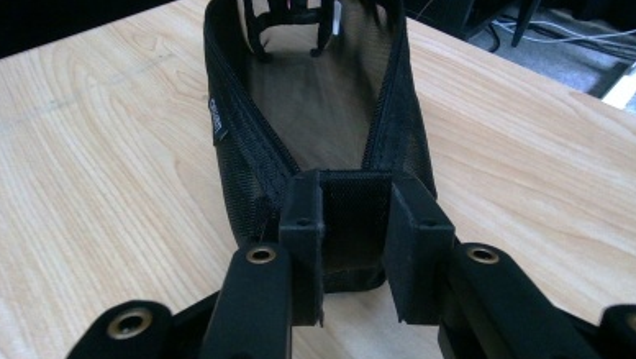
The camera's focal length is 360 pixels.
Verify: the spot at pixel (38, 54) has smaller depth from the camera than the pouch at (313, 112). (yes/no)
Answer: no
How far is the spot at pixel (199, 269) located from the pouch at (313, 112)? Round it.
Answer: about 5in
Can you tell how far the spot at pixel (533, 125) is from the camera? Round it.
Answer: about 9in
I'm trying to figure out if the spot at pixel (199, 269) or the spot at pixel (89, 358) is closer to the camera. Which?
Answer: the spot at pixel (89, 358)
In terms of distance from the camera, by what margin does the spot at pixel (15, 307) exceed the spot at pixel (276, 187)? Round it.
Answer: about 2in
So how far is the spot at pixel (89, 358) from the spot at pixel (276, 187)? Round it.
Answer: about 2in
How far away does the spot at pixel (346, 131) sit from the point where this was shot? Round it.
Answer: about 9in
